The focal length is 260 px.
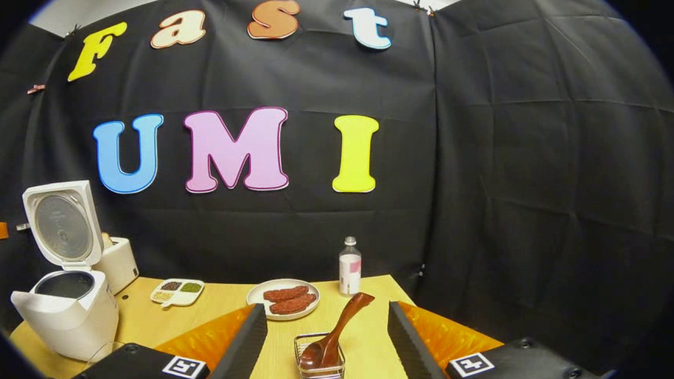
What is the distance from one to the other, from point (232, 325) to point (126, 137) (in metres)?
0.917

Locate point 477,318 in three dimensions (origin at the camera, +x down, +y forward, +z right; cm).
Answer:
(55.3, 72.2, 54.9)

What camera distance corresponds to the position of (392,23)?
2.924 feet

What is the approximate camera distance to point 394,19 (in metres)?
0.893

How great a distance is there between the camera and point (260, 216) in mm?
818

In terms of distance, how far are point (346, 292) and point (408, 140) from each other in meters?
0.674

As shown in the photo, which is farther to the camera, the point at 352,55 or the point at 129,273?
the point at 352,55

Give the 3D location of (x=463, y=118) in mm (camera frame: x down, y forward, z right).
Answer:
(-321, 860, 503)

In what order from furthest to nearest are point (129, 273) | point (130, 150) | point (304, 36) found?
point (304, 36)
point (130, 150)
point (129, 273)

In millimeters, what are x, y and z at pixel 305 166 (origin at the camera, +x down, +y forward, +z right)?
(-89, 843, -108)

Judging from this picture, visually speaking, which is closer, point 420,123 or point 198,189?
point 198,189

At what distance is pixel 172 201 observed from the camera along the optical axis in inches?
28.72

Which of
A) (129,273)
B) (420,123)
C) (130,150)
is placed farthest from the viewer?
(420,123)

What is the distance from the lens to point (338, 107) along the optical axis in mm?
856

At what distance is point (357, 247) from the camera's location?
0.930 metres

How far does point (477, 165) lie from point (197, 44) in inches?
45.95

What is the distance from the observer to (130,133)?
635 millimetres

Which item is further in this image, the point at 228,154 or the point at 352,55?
the point at 352,55

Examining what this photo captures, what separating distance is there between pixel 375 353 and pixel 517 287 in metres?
0.565

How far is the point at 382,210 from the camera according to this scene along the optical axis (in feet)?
3.094

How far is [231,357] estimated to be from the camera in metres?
0.076

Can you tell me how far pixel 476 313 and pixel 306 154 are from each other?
0.937 m

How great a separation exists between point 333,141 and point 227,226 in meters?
0.498
